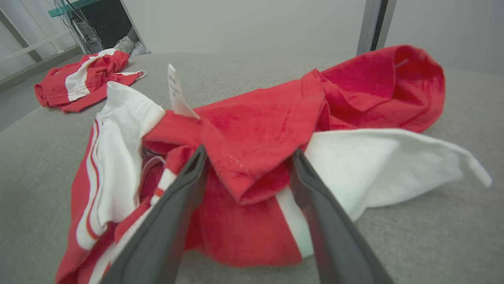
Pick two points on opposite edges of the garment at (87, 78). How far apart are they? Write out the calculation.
Actual span ≈ 19.0 cm
Opposite edges: (40, 102), (128, 58)
Span in pixels = sqrt((128 - 40)^2 + (102 - 58)^2) = 98 px
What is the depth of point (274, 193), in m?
0.099
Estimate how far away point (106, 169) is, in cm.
14.7
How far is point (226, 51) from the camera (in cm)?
74.6
